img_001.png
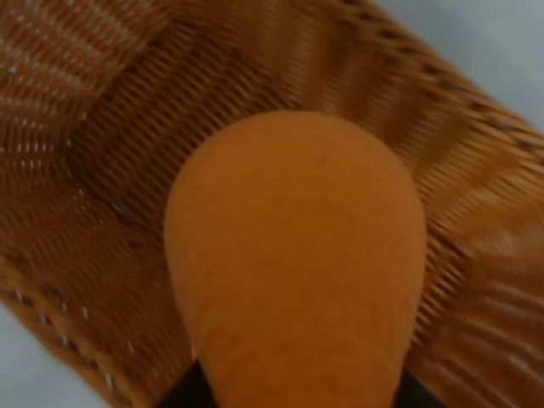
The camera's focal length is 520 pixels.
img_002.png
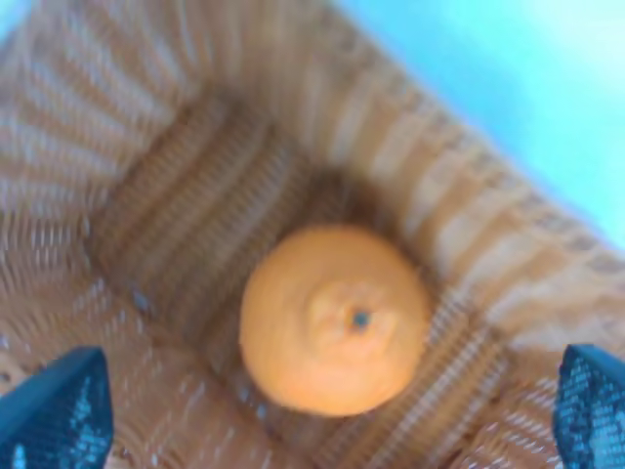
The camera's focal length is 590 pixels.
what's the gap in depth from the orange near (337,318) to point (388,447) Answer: by 0.059 m
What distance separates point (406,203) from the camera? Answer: Approximately 0.288 m.
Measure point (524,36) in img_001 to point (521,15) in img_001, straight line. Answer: It's about 0.012 m.
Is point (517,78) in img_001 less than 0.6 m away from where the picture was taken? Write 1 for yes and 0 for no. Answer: 1
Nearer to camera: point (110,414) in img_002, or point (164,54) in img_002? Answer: Point (110,414) in img_002 is closer to the camera.
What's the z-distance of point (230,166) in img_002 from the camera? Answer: I'd say 0.308 m.
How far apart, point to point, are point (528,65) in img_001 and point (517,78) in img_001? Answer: Around 0.009 m, point to point.
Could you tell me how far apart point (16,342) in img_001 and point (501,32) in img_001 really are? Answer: I get 0.325 m.
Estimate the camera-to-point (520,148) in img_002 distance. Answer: Around 0.316 m.
